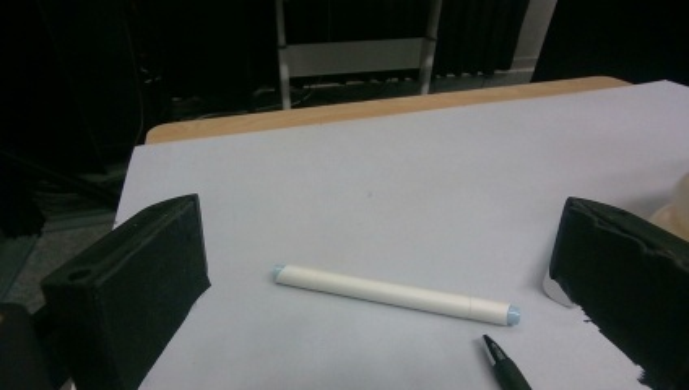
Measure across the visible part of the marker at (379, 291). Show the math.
Actual size: about 14.7 cm
Endpoints: (273, 273), (519, 316)
Size in pixels = sqrt((519 - 273)^2 + (316 - 273)^2) = 250 px
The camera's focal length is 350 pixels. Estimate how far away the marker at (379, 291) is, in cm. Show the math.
Distance from the camera = focal length * actual size / size in pixels = 350 * 14.7 / 250 = 20.6 cm
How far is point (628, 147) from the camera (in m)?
0.391
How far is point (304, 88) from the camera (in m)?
2.128
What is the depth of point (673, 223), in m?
0.224
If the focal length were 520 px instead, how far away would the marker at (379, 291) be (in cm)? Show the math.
Distance from the camera = focal length * actual size / size in pixels = 520 * 14.7 / 250 = 30.6 cm
